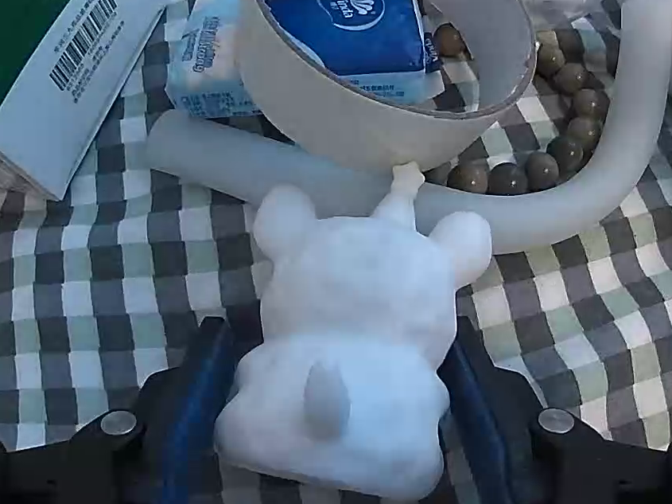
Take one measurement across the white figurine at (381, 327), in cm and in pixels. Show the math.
Actual size ≈ 3.9 cm
Opposite edges: (261, 303), (451, 341)
Size in the image = √((451 - 261)² + (341 - 303)²) = 194 px
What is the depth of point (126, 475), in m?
0.06
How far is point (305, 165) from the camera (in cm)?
12.7
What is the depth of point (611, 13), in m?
0.16
